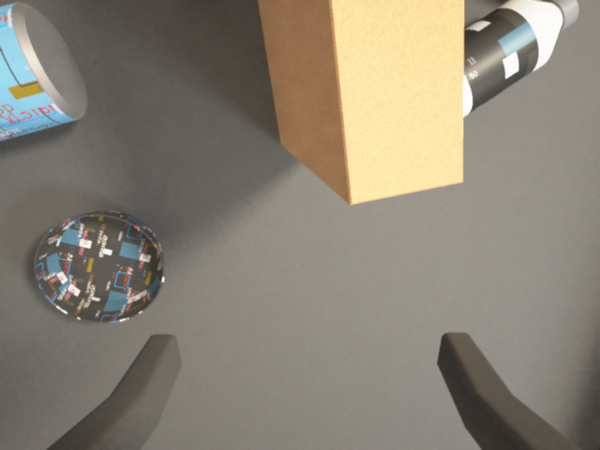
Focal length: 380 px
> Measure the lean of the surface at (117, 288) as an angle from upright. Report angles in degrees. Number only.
90
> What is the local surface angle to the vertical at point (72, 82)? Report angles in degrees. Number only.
0
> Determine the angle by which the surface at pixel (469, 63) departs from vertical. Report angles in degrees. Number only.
65
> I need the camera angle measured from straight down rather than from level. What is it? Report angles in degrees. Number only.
22
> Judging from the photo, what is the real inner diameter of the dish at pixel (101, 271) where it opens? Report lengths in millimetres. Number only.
96
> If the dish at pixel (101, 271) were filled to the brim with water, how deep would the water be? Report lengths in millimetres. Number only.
27
